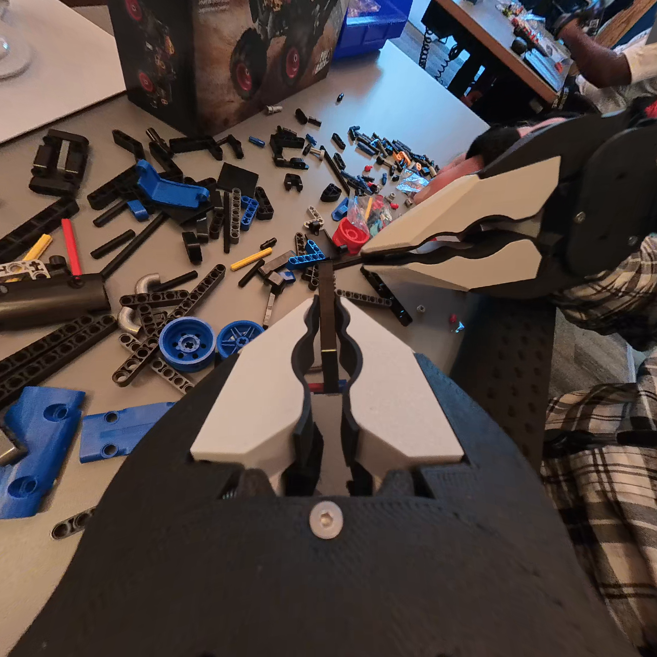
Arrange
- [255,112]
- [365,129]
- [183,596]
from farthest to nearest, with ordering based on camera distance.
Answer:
[365,129] > [255,112] > [183,596]

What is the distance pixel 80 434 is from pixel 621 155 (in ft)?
1.004

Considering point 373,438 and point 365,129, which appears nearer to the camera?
point 373,438

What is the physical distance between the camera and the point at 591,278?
0.260 m

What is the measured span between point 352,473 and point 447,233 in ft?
0.523

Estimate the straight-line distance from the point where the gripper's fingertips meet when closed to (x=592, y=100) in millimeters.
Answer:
1992

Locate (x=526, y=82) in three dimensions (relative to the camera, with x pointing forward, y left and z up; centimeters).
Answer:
(116.1, -83.5, 103.7)

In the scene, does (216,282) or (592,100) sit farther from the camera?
(592,100)

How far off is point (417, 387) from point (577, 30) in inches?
75.13

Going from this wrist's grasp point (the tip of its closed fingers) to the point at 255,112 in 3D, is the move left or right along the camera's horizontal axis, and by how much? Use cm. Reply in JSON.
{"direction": "left", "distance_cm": 8.0}

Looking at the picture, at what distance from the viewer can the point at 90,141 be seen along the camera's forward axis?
0.217 metres

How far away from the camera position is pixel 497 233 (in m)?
0.163

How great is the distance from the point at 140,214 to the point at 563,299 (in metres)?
0.420

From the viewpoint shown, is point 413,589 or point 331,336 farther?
point 331,336

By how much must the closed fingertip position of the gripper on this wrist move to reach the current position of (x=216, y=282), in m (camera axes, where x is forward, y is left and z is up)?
(0.050, 0.082, 0.018)

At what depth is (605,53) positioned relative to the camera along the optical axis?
1.102 metres

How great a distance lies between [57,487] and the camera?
13.4cm

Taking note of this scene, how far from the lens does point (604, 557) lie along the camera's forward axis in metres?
0.190

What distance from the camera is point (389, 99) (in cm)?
43.8

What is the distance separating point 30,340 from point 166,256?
90 millimetres

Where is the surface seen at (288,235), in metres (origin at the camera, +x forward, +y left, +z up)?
(0.252, 0.036, 0.084)

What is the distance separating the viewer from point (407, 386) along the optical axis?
82 mm

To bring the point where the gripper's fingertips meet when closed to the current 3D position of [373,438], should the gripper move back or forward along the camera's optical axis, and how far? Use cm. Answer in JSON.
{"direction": "back", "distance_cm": 8.5}

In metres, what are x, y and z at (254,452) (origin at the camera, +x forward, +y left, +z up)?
(0.064, 0.017, -0.029)

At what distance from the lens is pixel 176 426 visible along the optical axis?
70mm

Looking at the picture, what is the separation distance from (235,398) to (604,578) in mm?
280

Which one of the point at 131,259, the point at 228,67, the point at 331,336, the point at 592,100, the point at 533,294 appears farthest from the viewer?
the point at 592,100
